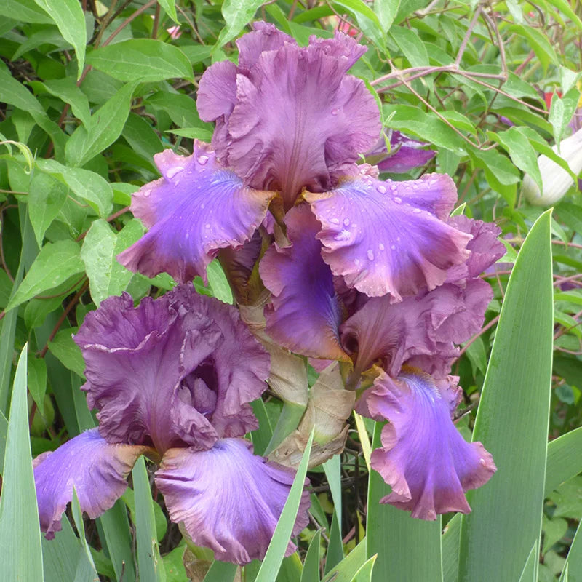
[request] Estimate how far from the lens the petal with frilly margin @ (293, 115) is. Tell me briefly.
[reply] Close to 0.583 meters.
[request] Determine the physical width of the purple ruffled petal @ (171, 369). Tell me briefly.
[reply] 0.092 meters
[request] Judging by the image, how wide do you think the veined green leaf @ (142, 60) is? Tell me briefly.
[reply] Close to 0.029 meters.
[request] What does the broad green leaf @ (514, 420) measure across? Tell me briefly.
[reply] My estimate is 0.040 meters.
